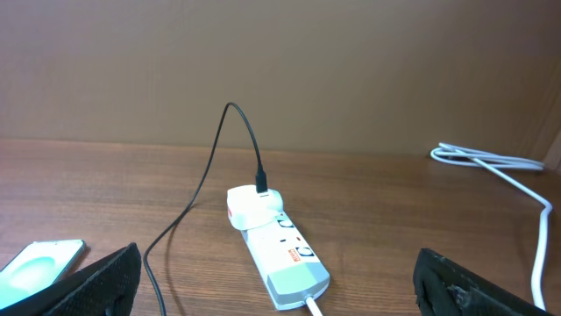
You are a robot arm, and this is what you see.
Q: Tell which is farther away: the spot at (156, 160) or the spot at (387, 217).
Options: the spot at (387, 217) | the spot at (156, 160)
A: the spot at (156, 160)
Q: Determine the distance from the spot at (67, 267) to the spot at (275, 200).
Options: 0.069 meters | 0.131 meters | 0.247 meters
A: 0.247 meters
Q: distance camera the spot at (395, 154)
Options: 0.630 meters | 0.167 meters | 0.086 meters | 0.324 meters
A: 0.630 meters
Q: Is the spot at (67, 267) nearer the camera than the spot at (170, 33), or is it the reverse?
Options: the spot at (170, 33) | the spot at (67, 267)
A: the spot at (67, 267)
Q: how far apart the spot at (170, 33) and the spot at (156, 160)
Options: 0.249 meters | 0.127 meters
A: 0.249 meters
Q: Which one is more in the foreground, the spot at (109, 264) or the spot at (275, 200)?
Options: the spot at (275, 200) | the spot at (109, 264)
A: the spot at (109, 264)
